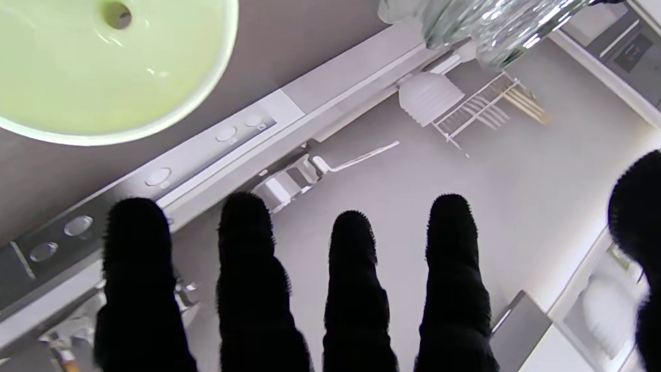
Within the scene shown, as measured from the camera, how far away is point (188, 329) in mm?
417

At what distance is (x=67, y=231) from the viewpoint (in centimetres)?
42.5

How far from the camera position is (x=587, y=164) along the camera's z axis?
0.597 m

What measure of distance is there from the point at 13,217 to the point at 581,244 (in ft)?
2.345

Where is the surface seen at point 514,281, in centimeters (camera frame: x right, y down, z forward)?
(24.9, 12.9, 49.2)

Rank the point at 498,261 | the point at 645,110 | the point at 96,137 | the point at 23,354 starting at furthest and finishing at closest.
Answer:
the point at 645,110
the point at 498,261
the point at 23,354
the point at 96,137

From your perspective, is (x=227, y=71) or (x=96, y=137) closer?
(x=96, y=137)

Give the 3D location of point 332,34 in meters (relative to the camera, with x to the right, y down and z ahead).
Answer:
(0.003, -0.207, 0.496)

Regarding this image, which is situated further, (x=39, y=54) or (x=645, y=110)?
(x=645, y=110)

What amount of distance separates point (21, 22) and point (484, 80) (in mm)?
604

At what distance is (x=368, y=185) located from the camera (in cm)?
50.5

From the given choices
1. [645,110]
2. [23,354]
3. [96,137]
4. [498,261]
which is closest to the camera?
[96,137]

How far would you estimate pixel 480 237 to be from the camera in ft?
1.655

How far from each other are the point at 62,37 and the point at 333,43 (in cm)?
39.7

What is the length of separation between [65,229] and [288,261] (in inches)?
10.33

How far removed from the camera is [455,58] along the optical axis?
0.613 m

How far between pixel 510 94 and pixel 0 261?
740mm

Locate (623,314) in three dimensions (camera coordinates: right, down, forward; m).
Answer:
(0.418, 0.183, 0.516)

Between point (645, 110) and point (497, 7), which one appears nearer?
point (497, 7)

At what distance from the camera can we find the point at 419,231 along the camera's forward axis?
0.492 metres

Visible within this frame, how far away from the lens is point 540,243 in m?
0.521

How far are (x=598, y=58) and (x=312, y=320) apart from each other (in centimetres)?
73.2

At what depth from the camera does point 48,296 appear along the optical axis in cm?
39.8
